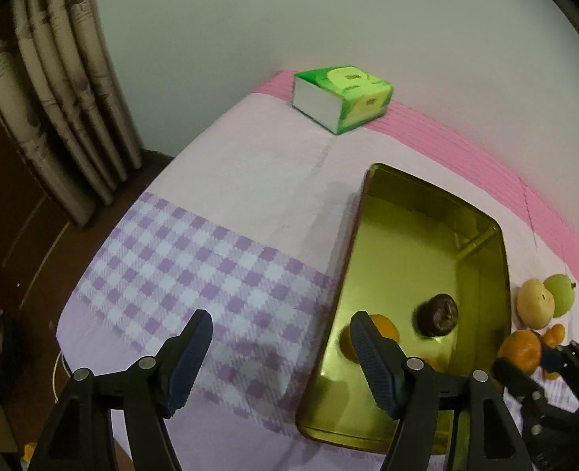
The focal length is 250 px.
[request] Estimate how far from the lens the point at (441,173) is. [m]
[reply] 0.302
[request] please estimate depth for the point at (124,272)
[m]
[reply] 0.190
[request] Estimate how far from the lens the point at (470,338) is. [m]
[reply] 0.181
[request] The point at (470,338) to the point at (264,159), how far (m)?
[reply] 0.301
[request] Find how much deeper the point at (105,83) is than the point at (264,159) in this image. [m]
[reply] 0.264
